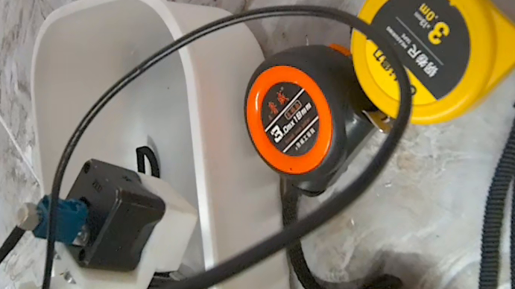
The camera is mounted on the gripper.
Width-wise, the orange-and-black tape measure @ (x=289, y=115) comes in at 0.06m.
